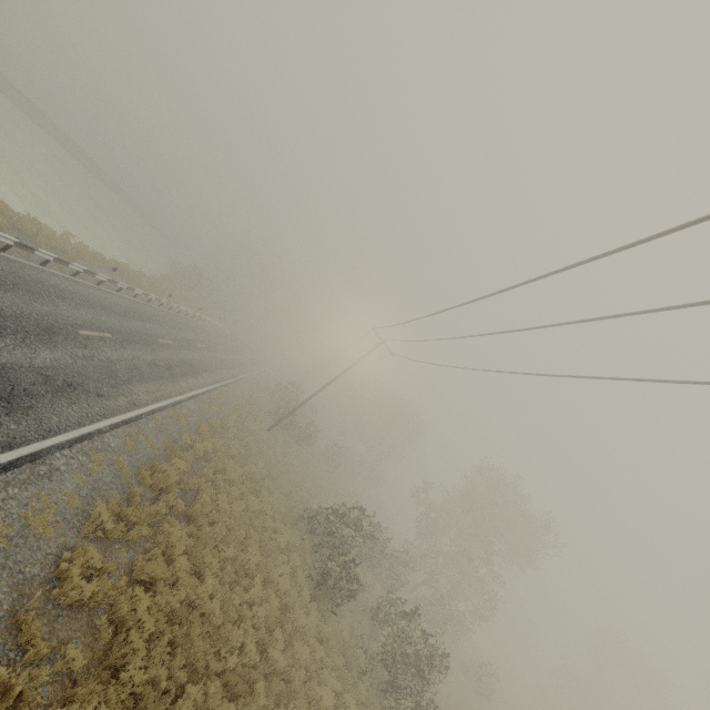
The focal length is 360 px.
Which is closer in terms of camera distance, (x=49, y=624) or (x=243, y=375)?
(x=49, y=624)

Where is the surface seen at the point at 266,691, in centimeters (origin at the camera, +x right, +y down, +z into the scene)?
(-222, 846, 892)

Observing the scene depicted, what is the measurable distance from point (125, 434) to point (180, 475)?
87.4 inches

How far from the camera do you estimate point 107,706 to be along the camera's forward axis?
578cm

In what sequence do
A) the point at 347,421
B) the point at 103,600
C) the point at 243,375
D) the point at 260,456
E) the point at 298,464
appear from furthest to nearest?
the point at 347,421
the point at 243,375
the point at 298,464
the point at 260,456
the point at 103,600

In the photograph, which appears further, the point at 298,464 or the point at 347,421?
the point at 347,421

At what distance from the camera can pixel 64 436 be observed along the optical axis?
29.1 feet

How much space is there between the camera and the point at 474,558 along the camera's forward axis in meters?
28.3

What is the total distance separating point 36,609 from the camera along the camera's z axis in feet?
19.1

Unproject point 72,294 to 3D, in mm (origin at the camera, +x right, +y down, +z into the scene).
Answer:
(-11861, -2540, 14914)

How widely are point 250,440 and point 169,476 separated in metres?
10.8

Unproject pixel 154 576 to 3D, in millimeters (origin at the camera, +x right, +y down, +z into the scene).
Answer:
(-4570, 5051, 8102)

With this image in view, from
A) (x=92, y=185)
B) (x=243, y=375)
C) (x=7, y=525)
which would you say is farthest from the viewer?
(x=92, y=185)

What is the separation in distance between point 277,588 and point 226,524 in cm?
296

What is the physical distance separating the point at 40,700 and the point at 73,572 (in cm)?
182

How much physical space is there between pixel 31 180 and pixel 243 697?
32.5 m

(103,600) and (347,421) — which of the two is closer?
(103,600)

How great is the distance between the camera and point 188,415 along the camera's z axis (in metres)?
17.0

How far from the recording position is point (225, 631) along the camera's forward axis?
28.0ft
